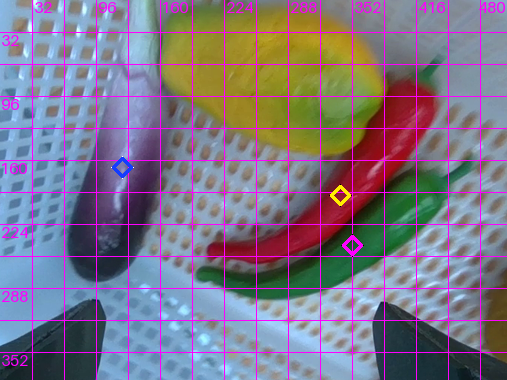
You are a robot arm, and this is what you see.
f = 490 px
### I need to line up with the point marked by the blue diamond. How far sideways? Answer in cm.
6.7 to the left

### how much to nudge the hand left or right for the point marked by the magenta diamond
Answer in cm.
6.1 to the right

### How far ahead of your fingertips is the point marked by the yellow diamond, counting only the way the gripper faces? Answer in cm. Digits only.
10.8

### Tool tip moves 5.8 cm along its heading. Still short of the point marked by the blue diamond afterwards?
Yes

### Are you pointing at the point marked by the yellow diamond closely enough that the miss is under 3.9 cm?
No

